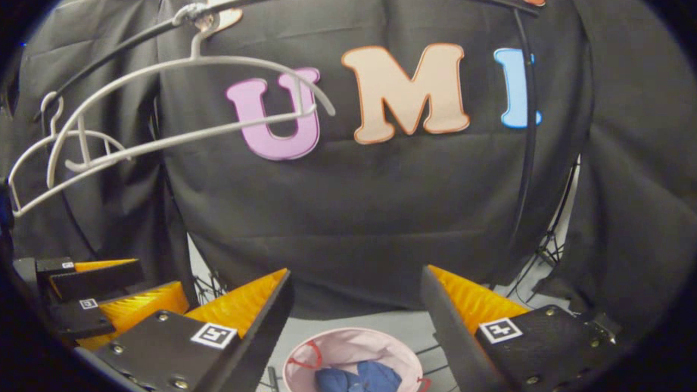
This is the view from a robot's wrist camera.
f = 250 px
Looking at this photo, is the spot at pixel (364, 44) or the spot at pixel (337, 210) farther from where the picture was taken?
the spot at pixel (337, 210)
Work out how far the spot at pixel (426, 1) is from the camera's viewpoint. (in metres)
0.450 m
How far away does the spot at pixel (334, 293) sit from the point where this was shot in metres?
1.082 m
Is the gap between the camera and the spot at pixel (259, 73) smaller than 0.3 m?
no
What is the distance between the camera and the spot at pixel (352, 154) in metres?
0.688 m
